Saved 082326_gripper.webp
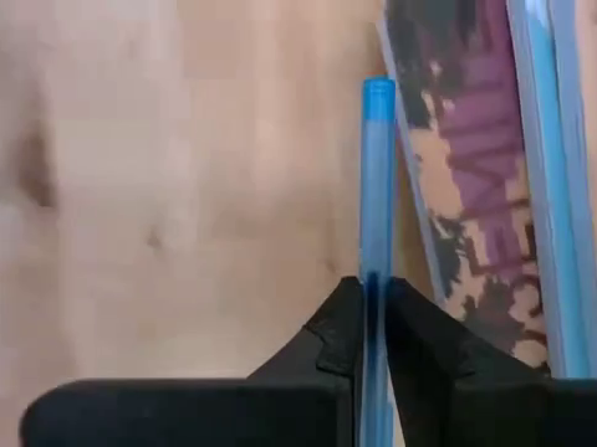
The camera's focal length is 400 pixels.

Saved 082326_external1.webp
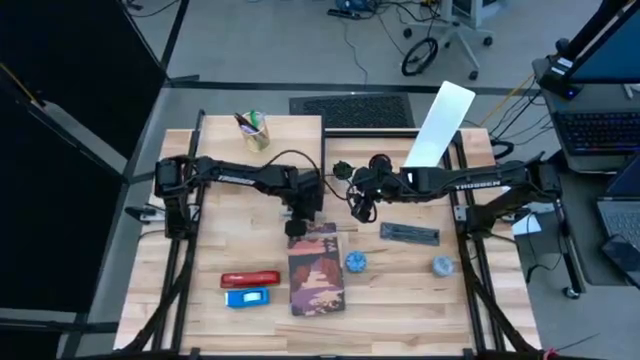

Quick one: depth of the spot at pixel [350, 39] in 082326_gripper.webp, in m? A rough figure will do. 0.13
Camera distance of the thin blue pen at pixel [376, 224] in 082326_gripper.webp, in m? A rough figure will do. 0.10
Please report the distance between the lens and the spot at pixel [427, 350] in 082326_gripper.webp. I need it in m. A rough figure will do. 0.06
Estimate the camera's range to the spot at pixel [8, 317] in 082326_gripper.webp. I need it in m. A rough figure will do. 0.13
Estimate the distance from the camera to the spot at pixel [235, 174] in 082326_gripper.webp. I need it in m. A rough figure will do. 0.13
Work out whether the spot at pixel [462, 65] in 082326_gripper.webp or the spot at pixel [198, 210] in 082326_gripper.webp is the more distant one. spot at pixel [198, 210] in 082326_gripper.webp
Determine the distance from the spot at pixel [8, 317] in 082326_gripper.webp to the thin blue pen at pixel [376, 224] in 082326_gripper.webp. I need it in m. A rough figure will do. 0.12
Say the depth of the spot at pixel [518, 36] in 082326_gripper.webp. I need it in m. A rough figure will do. 0.11
